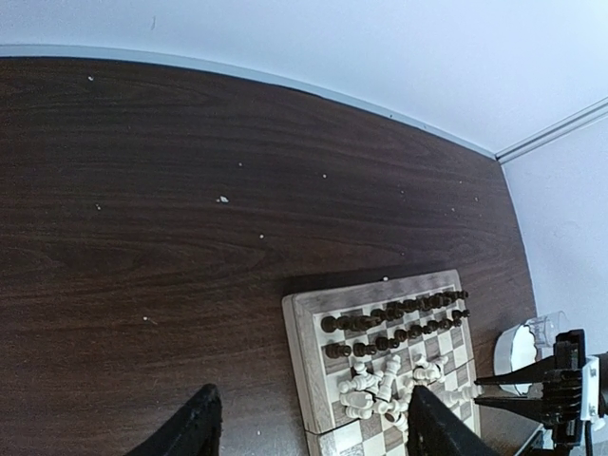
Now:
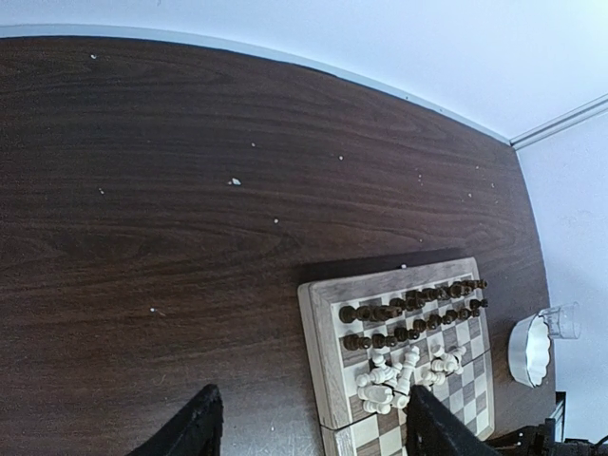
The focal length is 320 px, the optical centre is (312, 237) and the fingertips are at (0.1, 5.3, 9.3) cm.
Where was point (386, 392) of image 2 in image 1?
[366, 398]
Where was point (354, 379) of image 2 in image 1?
[336, 386]
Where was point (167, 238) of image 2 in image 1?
[159, 252]
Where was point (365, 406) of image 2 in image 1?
[347, 411]
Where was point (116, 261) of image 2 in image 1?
[111, 273]
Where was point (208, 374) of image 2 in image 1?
[197, 380]
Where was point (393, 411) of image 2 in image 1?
[376, 417]
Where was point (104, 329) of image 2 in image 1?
[100, 336]
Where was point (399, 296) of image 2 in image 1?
[380, 307]
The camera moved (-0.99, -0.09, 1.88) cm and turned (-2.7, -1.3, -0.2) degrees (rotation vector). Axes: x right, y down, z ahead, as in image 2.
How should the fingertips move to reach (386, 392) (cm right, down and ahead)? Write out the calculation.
In image 1: (366, 398)
Lens distortion: too large to triangulate
Estimated depth ≈ 28.1 cm
Right of the camera ≈ 7.2 cm
Down from the camera ≈ 15.0 cm
Offset = (right, down, depth) − fingertips = (7.2, 15.0, 28.1) − (0.1, 5.3, 9.3) = (7.1, 9.7, 18.8) cm
Between the fingers? no
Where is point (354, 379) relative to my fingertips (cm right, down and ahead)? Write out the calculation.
In image 1: (336, 386)
Lens distortion: too large to triangulate
Estimated depth ≈ 28.6 cm
Right of the camera ≈ 4.1 cm
Down from the camera ≈ 13.7 cm
Offset = (right, down, depth) − fingertips = (4.1, 13.7, 28.6) − (0.1, 5.3, 9.3) = (4.0, 8.4, 19.3) cm
Between the fingers? no
